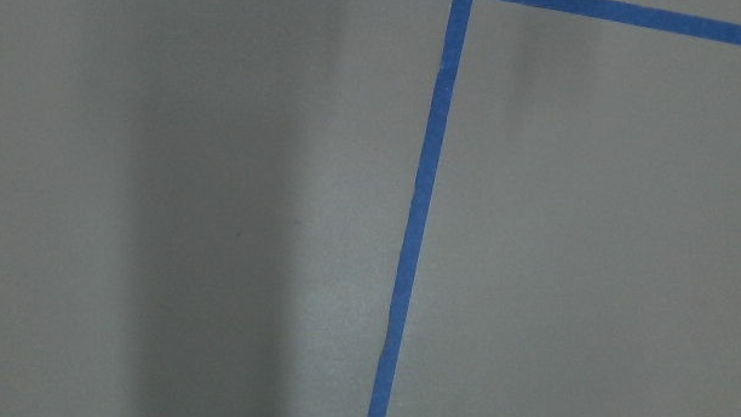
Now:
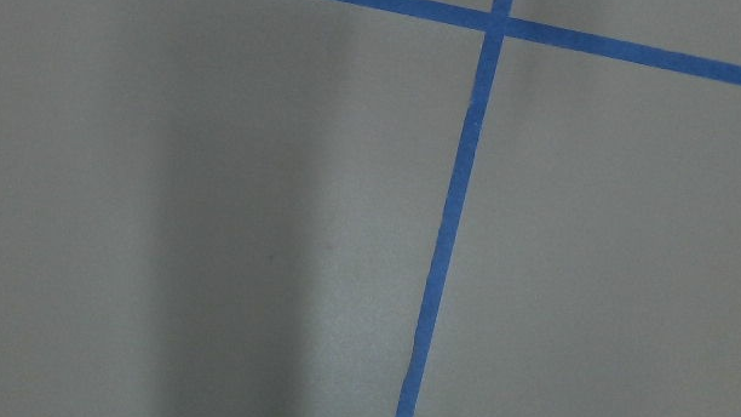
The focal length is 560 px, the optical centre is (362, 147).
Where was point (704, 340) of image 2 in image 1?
[687, 307]
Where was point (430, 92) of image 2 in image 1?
[398, 57]
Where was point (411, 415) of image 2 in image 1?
[388, 391]
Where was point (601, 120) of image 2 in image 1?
[577, 82]
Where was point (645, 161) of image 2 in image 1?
[624, 124]
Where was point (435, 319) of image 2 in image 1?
[410, 293]
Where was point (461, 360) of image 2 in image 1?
[438, 335]
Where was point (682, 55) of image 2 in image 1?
[661, 11]
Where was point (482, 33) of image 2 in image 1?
out of view
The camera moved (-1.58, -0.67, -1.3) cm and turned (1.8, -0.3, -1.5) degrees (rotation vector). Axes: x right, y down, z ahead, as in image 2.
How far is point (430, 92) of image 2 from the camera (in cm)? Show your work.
In image 1: (398, 57)
Lens distortion: small
Corrected for the turn = (398, 57) rotated by (-1.8, 0.3, 1.5) degrees = (403, 76)
Disparity in x = 403 - 430 = -27 px
Pixels from centre = 403 - 362 = 41 px
Depth = (focal length * move right - pixels from centre * move ahead) / disparity = (560 * (-1.58) - 41 * (-1.3)) / (-27) = (-884.8 - (-53.3)) / (-27) = -831.5 / (-27) = 30.8 cm
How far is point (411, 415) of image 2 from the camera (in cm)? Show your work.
In image 1: (388, 391)
Lens distortion: small
Corrected for the turn = (388, 391) rotated by (-1.8, 0.3, 1.5) degrees = (385, 413)
Disparity in x = 385 - 411 = -26 px
Pixels from centre = 385 - 362 = 23 px
Depth = (focal length * move right - pixels from centre * move ahead) / disparity = (560 * (-1.58) - 23 * (-1.3)) / (-26) = (-884.8 - (-29.9)) / (-26) = -854.9 / (-26) = 32.9 cm
